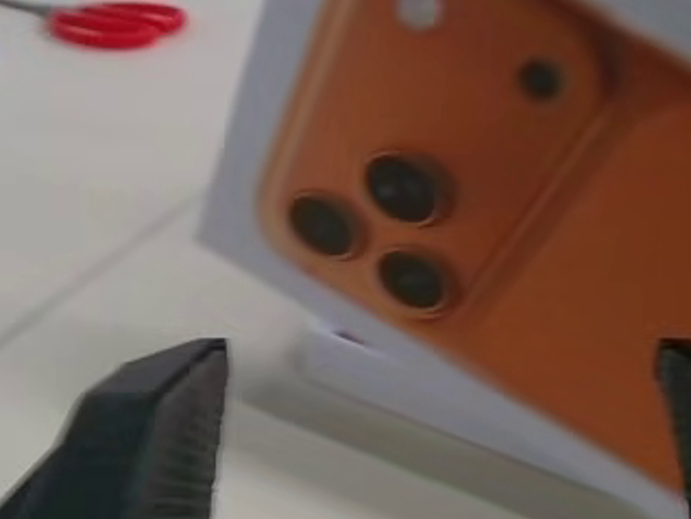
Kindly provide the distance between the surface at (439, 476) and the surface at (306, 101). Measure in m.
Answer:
0.132 m
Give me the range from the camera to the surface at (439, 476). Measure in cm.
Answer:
The surface at (439, 476) sits about 24.5 cm away.
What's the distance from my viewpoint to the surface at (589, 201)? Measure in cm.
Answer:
I'd estimate 13.8 cm.
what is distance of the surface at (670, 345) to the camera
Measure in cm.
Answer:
Close to 10.1 cm.
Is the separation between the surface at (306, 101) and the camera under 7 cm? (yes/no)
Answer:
no
